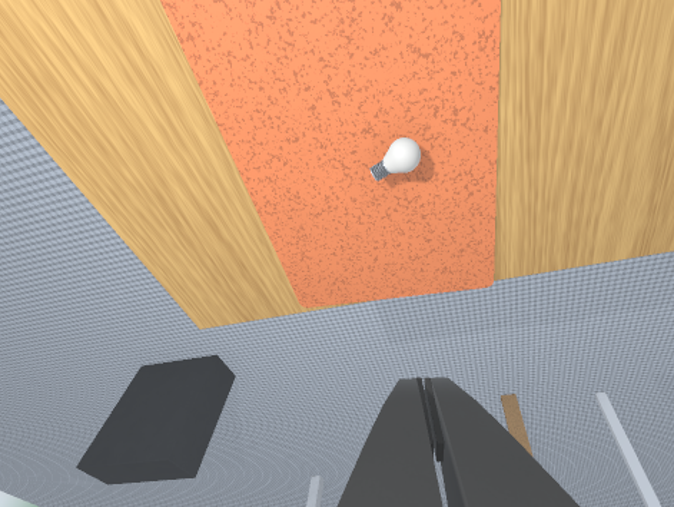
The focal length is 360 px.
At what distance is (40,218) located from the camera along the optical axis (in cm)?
161.4

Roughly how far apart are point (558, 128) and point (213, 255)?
14.22 inches

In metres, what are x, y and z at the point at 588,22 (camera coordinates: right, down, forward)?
(0.178, -0.162, 0.249)

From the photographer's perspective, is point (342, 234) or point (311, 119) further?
point (342, 234)

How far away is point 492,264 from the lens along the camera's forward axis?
37.5 cm

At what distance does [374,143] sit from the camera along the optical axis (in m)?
0.32

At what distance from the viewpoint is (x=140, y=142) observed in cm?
35.5

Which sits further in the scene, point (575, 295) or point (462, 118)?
point (575, 295)

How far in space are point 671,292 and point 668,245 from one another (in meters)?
1.55

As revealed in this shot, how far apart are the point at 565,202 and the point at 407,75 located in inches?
7.45

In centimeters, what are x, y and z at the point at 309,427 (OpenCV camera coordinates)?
(-17.6, 119.8, 241.8)

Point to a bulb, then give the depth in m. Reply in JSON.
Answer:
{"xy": [398, 159], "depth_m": 0.297}

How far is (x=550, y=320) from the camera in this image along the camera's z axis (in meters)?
1.58

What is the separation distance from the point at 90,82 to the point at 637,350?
223.6 centimetres

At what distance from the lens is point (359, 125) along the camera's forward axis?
1.028 feet

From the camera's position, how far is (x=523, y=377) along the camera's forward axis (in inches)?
72.70

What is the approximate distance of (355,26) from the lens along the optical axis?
27.4cm
